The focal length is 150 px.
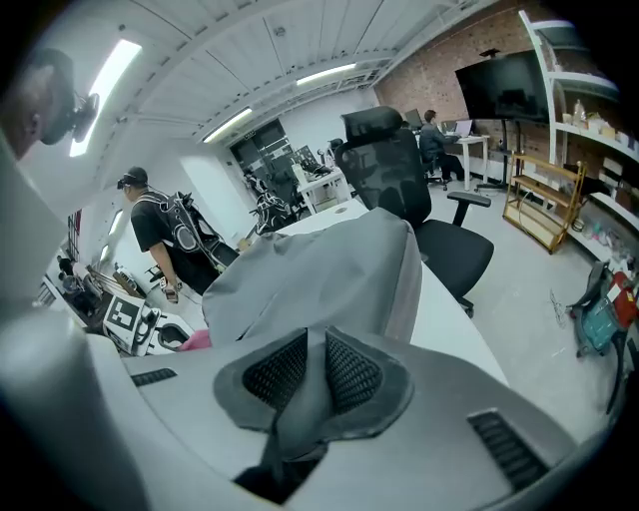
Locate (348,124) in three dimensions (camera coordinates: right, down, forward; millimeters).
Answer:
(150, -602, 568)

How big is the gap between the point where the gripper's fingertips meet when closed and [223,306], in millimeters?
231

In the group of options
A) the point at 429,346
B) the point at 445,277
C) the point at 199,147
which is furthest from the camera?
the point at 199,147

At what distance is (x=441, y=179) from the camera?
200.9cm

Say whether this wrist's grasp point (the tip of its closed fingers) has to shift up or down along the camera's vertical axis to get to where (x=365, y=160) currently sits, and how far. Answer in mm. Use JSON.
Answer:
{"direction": "up", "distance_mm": 521}

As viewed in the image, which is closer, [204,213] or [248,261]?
[248,261]

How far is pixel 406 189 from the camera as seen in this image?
2.403 ft

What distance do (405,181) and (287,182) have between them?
1.782m

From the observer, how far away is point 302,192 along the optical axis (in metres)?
1.739

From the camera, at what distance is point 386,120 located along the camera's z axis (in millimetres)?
579

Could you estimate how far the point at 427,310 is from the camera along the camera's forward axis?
21.0 cm

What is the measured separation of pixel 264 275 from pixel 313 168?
69.20 inches

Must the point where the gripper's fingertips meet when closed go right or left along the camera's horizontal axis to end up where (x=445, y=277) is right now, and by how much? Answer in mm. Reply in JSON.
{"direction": "right", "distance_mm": 575}

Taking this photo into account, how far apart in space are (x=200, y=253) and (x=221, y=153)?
4515 millimetres

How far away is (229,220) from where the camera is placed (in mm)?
3294

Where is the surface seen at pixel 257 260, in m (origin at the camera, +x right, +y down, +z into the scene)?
(-0.148, 0.018, 0.361)

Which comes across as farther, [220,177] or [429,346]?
[220,177]

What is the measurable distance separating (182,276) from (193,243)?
0.923 feet

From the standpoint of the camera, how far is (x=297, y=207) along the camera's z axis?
3312 mm

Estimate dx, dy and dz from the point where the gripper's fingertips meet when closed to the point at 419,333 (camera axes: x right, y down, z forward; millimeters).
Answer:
(166, 71, 84)

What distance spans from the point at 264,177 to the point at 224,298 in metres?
5.430

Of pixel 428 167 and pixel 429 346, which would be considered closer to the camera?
pixel 429 346

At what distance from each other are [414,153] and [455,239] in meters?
0.531

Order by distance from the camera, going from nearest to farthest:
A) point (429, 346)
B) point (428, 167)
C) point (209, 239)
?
point (429, 346) < point (209, 239) < point (428, 167)

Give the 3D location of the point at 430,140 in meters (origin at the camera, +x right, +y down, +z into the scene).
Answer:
(1.637, -1.630, 1.550)

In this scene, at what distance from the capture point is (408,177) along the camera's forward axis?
2.337 feet

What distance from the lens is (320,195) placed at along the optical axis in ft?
9.142
